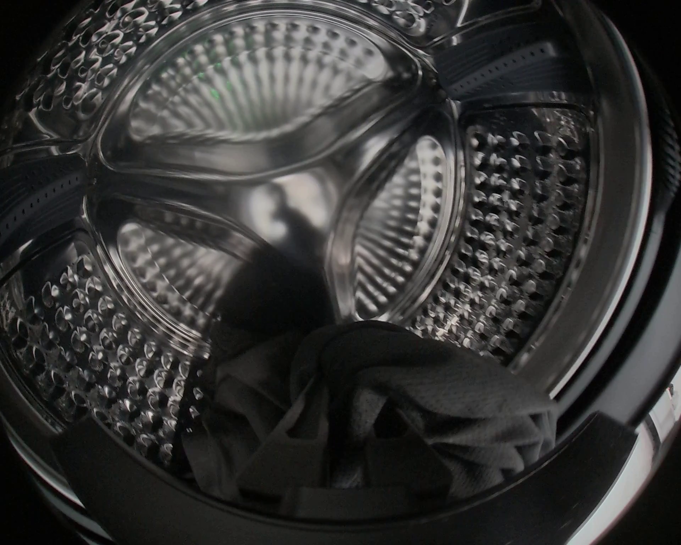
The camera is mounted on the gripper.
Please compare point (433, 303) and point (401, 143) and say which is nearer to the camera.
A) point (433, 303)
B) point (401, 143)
B
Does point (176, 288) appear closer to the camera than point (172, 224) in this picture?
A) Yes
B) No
B
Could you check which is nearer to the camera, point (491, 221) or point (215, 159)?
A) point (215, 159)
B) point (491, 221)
A
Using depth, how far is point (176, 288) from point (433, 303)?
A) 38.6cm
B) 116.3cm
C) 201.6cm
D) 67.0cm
A
